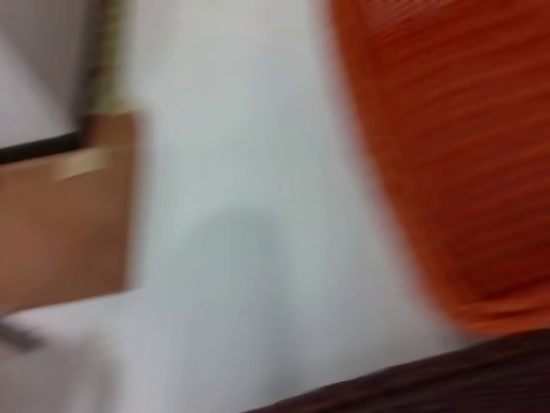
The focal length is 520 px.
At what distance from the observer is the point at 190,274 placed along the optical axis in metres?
0.349

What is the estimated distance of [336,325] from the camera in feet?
1.026

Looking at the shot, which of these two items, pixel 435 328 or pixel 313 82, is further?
pixel 313 82

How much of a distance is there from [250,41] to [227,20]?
36 mm

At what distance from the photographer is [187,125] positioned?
415 millimetres

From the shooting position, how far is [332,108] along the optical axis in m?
0.392

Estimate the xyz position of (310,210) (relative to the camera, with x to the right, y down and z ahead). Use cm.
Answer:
(2.0, 0.2, 35.5)

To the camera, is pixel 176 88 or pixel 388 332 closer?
pixel 388 332

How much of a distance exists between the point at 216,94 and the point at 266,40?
6.5 cm

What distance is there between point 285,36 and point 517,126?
19.6 centimetres

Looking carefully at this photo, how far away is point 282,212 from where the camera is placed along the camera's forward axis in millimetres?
358

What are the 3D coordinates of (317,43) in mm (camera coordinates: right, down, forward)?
(30, -133, 424)

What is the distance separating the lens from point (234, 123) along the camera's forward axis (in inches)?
15.95

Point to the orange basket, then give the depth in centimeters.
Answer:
(447, 146), 35.5 centimeters

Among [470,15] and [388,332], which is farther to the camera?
[470,15]

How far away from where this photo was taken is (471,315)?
24.0cm

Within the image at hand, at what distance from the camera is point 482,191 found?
0.337m

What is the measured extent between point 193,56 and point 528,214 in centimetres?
29.1
